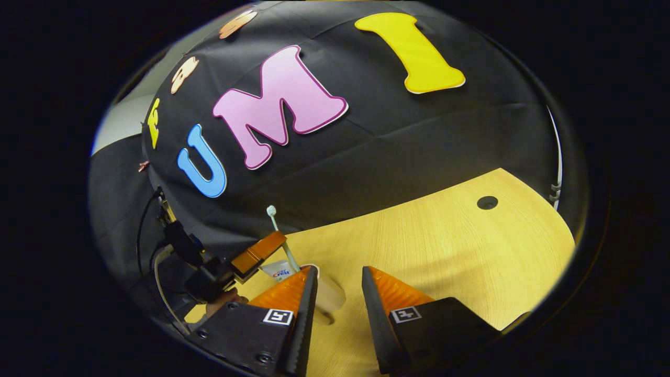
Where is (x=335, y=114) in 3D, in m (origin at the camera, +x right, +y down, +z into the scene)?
(0.001, -0.204, 0.350)

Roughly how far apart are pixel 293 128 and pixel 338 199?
0.259m

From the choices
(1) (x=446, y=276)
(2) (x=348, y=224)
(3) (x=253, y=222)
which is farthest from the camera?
(3) (x=253, y=222)

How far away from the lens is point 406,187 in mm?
426

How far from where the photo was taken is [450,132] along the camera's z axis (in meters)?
0.311

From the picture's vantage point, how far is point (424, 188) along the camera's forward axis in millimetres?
415

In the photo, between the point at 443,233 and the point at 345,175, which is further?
the point at 345,175

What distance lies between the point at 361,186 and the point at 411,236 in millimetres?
201

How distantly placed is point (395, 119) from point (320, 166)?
9.14 inches

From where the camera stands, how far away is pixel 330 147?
40.1 cm

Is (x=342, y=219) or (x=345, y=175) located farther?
(x=342, y=219)

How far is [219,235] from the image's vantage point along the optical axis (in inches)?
29.85

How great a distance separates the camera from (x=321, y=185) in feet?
1.555

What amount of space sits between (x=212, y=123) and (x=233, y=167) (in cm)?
19.5

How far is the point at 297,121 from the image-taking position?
1.224ft

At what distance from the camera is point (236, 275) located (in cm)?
18.7

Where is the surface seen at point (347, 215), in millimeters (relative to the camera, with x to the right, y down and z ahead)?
(39, 83, 531)
